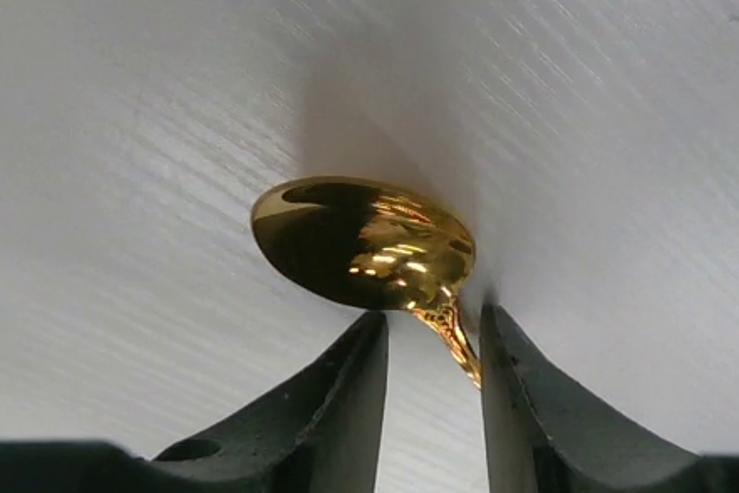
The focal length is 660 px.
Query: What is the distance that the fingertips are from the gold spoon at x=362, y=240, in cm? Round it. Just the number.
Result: 3
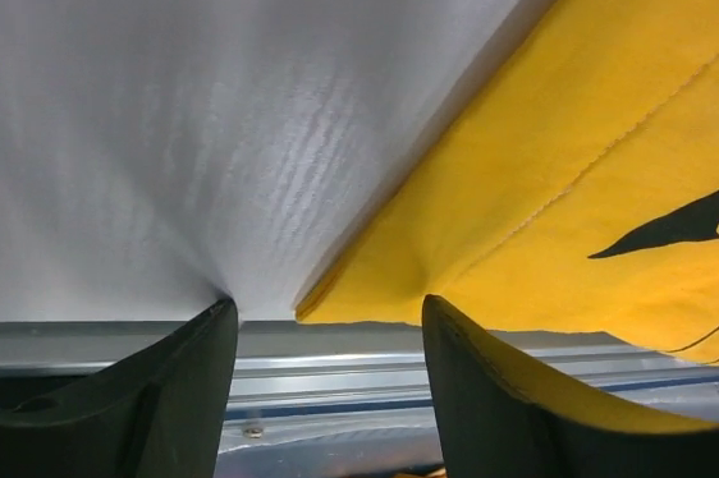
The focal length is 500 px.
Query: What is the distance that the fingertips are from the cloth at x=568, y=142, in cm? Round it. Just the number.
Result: 8
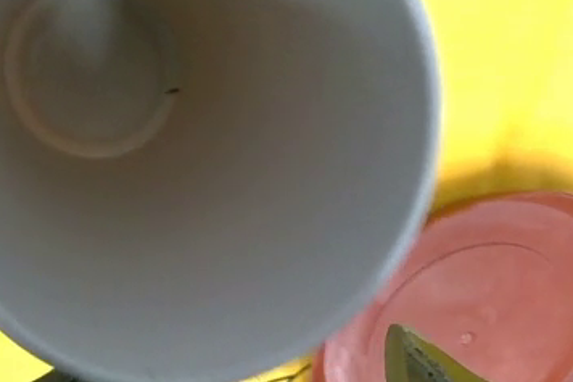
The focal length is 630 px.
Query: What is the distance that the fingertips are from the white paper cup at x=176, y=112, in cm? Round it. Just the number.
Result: 10
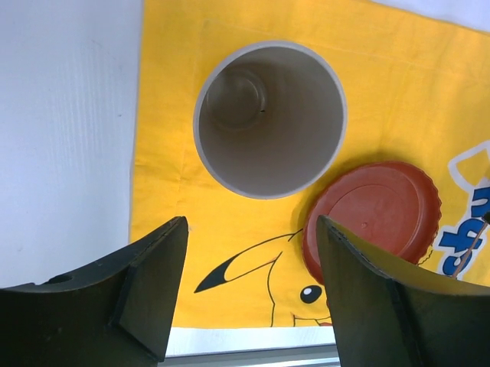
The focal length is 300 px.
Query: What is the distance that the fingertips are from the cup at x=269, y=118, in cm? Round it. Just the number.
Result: 16
